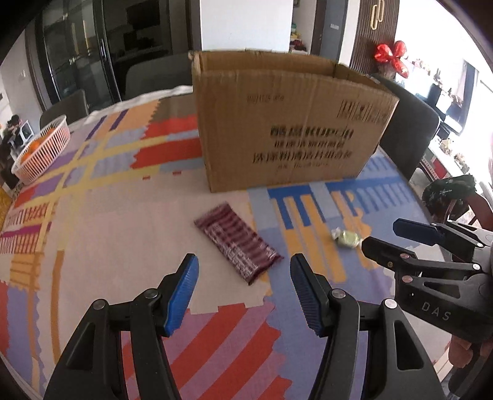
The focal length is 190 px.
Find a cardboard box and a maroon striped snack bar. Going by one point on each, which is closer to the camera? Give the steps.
Cardboard box: at (279, 118), depth ~ 16.1 cm
Maroon striped snack bar: at (237, 241), depth ~ 19.6 cm
Comparison: 16.1 < 19.6
Closer to the camera: cardboard box
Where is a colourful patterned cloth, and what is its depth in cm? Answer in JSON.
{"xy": [105, 224], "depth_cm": 21.1}
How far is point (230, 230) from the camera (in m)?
0.204
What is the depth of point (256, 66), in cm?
22.5
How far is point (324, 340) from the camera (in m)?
0.141
